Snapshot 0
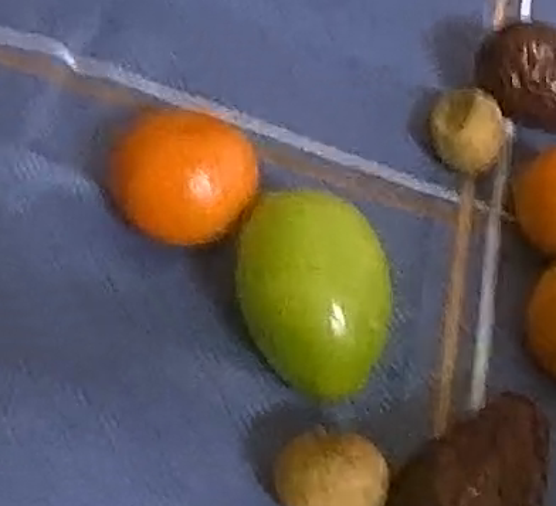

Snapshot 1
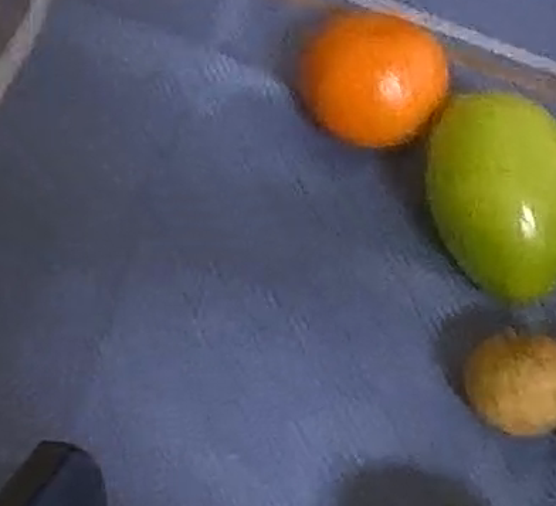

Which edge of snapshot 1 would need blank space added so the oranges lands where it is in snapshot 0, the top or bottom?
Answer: top
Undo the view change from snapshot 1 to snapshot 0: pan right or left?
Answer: left
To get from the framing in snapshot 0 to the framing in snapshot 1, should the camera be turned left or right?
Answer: left
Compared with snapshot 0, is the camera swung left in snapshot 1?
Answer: yes
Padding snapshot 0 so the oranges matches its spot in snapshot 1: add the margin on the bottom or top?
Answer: bottom
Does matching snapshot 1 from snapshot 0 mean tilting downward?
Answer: yes
